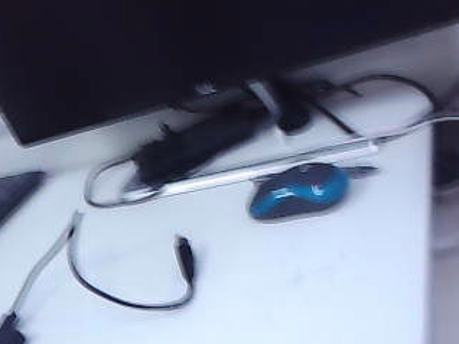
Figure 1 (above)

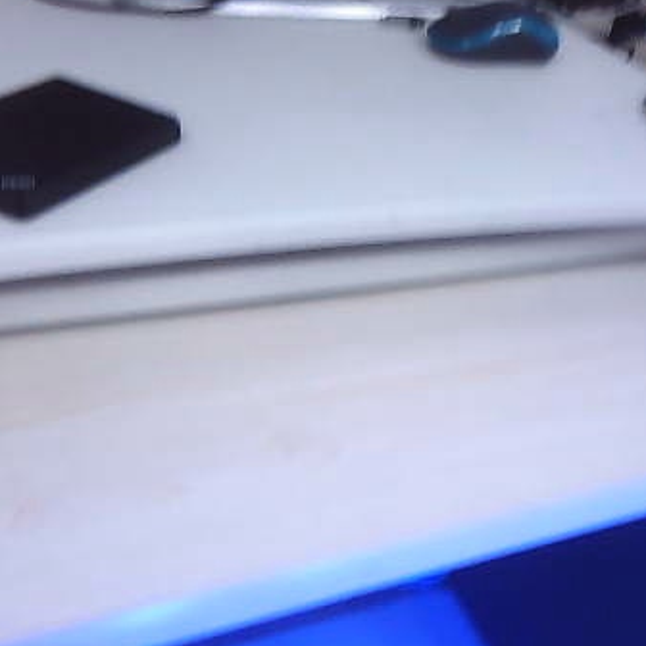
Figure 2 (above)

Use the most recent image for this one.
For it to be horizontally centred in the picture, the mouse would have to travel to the left.
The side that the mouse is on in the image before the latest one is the right.
